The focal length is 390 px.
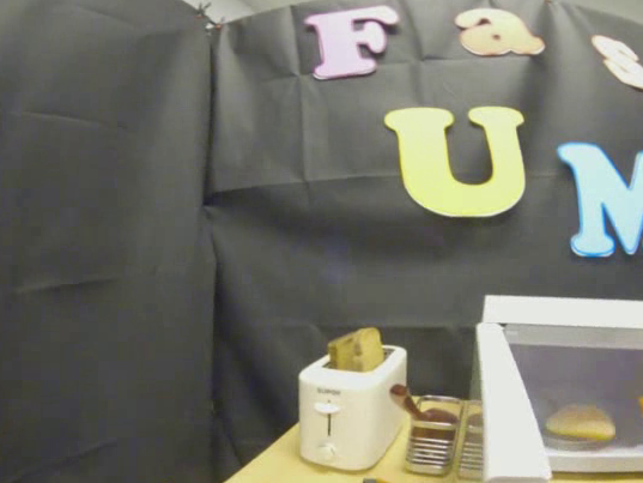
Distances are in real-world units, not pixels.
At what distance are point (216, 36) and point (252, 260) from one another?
2.981 ft

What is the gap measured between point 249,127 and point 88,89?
18.75 inches

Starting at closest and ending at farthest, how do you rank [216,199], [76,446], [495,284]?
[76,446] < [495,284] < [216,199]

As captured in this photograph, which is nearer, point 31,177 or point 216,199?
point 31,177

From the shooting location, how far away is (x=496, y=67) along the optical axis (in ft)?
3.043

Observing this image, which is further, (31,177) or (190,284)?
(190,284)

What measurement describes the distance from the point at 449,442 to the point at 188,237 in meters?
0.763

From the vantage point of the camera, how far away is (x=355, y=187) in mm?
960

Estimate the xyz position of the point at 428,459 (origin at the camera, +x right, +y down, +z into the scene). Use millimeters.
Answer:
(181, 371, 489)

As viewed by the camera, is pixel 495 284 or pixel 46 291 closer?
pixel 46 291

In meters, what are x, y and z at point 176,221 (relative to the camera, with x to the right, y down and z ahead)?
(-0.345, -0.066, 0.878)

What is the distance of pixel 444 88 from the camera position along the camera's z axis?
3.150 ft

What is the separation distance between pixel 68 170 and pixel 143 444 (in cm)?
67.3

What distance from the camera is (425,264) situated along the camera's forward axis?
0.895 meters

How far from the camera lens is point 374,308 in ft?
2.956

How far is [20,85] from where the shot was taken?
0.522m

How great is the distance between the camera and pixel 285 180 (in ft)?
3.272

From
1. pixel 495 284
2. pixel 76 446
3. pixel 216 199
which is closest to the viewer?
pixel 76 446

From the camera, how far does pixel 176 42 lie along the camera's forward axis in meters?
0.957

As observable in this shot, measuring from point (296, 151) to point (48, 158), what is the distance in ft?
2.025

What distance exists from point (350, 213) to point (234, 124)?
453mm

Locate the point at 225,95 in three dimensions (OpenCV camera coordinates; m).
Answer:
(-0.268, -0.519, 1.067)

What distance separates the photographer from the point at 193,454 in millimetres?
761
